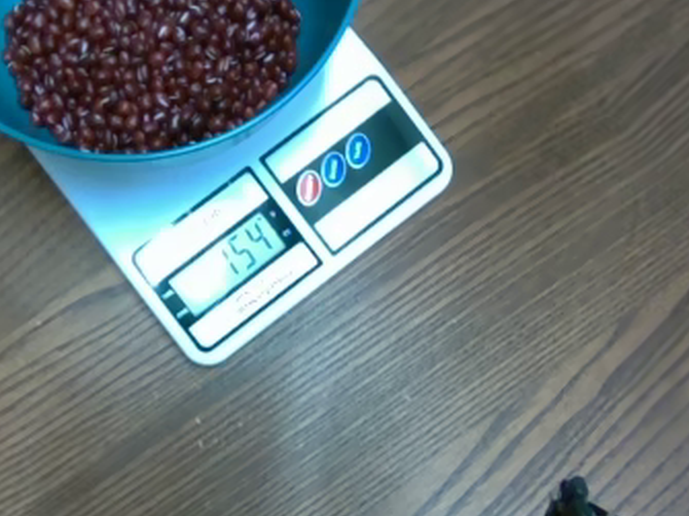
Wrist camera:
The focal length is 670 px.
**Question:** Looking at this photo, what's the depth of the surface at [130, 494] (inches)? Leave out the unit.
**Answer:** 11.4

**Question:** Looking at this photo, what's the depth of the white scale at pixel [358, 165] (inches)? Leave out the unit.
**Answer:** 12.4

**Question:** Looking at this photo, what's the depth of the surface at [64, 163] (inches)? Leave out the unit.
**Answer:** 11.3

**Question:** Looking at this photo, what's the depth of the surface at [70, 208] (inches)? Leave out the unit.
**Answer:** 12.1

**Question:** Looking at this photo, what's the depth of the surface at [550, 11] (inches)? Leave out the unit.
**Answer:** 14.4

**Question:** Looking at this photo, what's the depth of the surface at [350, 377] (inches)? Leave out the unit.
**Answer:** 12.4

